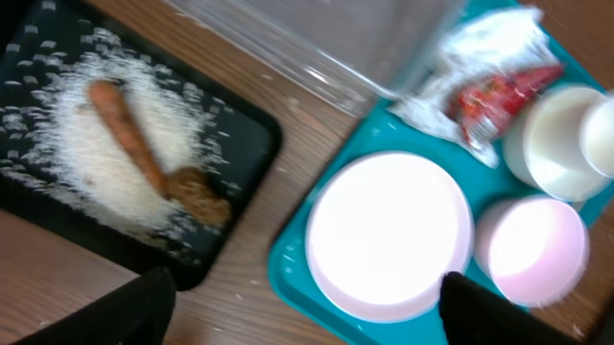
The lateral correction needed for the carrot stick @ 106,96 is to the left.
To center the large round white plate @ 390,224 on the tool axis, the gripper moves 9cm right and 13cm down.
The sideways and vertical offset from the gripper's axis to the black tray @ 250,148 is 6cm left and 5cm down.
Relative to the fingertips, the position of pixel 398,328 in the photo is lower.
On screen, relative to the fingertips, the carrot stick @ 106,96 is higher.
